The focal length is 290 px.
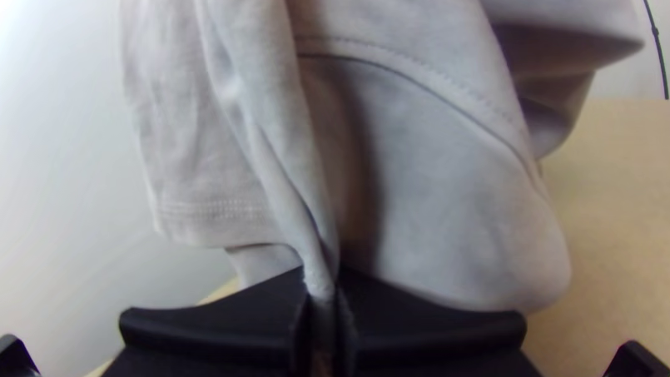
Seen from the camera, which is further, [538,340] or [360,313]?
[538,340]

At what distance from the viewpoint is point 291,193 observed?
0.076 meters

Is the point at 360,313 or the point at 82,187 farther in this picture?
the point at 82,187

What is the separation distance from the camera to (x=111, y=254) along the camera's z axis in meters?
0.347

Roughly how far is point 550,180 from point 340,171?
208 mm

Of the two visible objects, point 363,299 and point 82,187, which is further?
point 82,187

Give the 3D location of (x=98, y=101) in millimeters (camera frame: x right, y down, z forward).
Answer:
(-364, -138, 318)

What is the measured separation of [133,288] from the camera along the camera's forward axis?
0.364m

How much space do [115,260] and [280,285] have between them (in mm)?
443

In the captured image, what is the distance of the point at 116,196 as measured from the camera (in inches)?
13.72

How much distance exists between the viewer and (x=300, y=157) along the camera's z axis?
72 mm

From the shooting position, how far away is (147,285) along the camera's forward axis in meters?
0.374

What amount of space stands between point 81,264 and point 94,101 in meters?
0.266

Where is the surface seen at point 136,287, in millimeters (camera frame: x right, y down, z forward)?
(-321, 161, 366)

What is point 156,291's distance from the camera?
15.01 inches

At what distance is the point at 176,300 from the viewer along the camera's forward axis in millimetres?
396

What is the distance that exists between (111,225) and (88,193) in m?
0.064
